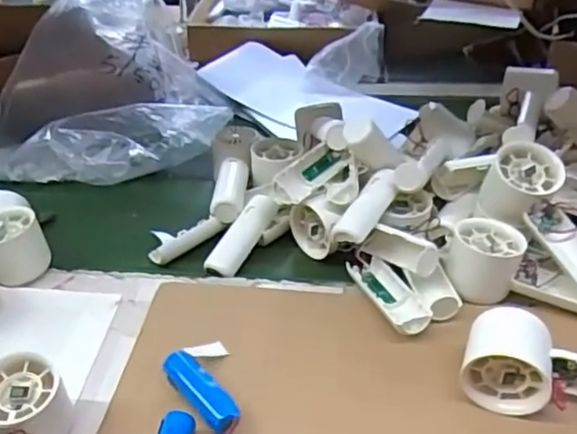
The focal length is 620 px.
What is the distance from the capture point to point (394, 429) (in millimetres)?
437

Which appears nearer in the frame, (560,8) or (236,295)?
(236,295)

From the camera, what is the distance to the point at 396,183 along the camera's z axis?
557mm

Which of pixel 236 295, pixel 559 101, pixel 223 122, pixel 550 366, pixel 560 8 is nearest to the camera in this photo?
pixel 550 366

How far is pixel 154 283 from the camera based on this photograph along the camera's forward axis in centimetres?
56.3

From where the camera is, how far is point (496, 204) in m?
0.554

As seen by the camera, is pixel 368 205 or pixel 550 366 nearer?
pixel 550 366

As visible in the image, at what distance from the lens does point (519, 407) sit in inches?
16.79

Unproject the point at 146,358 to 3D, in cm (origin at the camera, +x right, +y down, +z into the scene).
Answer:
(-11.4, 11.4, 49.2)

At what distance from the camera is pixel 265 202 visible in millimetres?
614

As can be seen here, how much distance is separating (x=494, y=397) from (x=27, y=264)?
0.414 meters

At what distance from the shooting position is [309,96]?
87.9cm

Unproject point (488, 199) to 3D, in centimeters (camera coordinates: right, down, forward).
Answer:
(17.8, -1.5, 56.1)

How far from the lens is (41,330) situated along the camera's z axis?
51.6 cm

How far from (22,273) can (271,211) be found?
243 mm

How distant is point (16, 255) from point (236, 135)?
27.2 centimetres

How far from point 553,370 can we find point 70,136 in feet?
1.656

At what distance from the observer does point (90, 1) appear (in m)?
0.759

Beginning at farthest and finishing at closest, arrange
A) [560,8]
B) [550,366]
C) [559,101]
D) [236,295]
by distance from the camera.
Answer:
[560,8]
[559,101]
[236,295]
[550,366]

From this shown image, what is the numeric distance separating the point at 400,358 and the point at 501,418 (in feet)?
0.268

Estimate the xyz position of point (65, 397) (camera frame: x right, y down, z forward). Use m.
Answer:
(-0.166, 0.134, 0.450)

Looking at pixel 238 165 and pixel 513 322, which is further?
pixel 238 165

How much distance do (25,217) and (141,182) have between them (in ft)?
0.612
